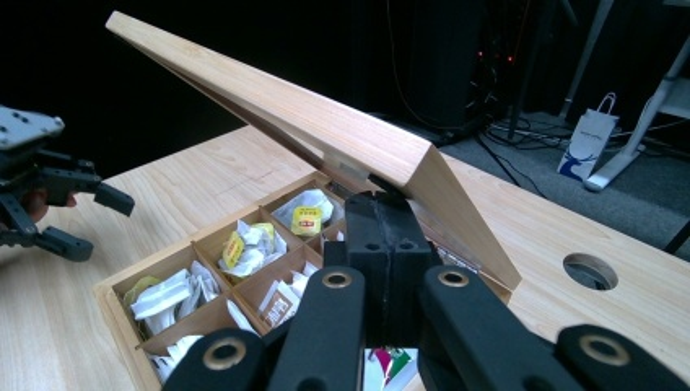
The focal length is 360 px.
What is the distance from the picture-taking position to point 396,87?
1755 mm

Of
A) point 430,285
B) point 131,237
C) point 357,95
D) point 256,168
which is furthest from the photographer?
point 357,95

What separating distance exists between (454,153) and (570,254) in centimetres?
143.4

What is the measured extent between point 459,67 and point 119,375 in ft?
5.515

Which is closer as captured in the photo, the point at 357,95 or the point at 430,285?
the point at 430,285

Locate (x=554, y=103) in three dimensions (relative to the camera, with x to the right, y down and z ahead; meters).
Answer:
(1.253, -0.549, 2.101)

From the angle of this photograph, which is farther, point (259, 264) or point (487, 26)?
point (487, 26)

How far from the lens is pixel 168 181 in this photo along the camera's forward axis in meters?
0.511

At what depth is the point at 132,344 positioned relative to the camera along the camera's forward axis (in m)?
0.234

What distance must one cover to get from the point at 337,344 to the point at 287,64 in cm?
137.8

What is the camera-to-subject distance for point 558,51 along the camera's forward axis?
1933 millimetres

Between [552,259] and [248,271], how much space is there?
0.317 meters

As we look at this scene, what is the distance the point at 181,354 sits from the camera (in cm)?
24.1

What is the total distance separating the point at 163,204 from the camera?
469 mm

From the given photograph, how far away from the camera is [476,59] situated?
165.8 centimetres

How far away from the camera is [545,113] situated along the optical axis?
2.132 metres

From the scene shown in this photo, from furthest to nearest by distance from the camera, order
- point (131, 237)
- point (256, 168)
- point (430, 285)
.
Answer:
point (256, 168), point (131, 237), point (430, 285)

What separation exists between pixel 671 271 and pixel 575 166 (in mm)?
1376

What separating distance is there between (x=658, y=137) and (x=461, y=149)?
1033mm

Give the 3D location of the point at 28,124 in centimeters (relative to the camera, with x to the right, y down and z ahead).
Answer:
(-28.2, -6.3, 31.4)

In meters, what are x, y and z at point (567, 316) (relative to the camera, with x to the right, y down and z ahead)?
(0.207, 0.113, 0.326)

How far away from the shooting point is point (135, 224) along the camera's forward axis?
1.442ft

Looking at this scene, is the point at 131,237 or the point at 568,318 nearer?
the point at 568,318
